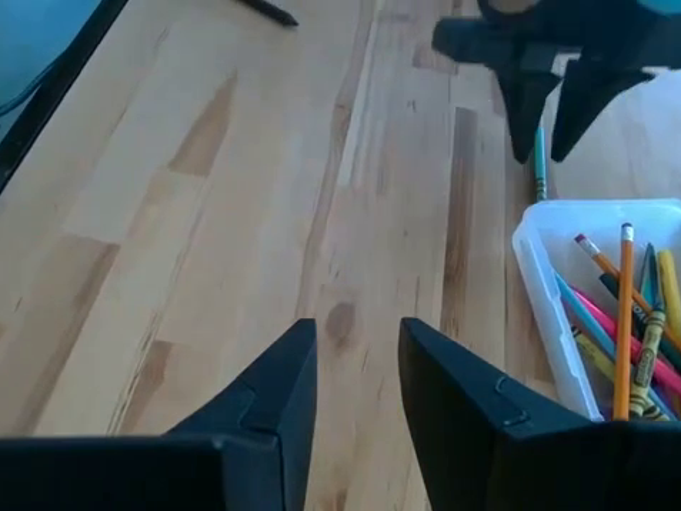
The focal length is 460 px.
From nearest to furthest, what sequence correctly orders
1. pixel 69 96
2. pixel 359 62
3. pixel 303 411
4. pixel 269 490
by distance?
pixel 269 490, pixel 303 411, pixel 69 96, pixel 359 62

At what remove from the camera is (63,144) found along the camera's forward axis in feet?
1.089

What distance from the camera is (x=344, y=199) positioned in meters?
0.347

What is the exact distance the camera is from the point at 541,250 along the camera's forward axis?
31.4cm

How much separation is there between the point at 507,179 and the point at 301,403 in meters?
0.346

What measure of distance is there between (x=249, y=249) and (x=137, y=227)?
78mm

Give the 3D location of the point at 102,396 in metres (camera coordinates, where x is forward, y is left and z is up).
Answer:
(0.256, 0.137, -0.081)

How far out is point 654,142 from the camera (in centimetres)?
42.6

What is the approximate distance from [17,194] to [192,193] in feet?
0.391

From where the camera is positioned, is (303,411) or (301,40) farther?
(301,40)

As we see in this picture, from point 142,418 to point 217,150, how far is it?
199 millimetres

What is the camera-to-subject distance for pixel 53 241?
29.5 cm

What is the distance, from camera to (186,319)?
28.5 cm

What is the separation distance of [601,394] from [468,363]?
0.873 ft

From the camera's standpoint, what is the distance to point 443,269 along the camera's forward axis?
1.086 ft

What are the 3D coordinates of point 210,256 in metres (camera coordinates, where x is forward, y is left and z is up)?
(0.308, 0.088, 0.000)

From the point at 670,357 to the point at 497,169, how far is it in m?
0.177

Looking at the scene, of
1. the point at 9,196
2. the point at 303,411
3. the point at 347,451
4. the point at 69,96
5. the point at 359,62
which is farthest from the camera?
the point at 359,62

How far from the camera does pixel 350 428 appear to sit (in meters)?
0.270

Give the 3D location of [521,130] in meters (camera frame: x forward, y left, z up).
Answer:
(0.335, -0.128, 0.089)

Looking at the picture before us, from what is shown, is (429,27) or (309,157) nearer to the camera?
(309,157)

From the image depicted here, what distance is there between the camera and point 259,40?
16.39 inches

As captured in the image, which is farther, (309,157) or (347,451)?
(309,157)
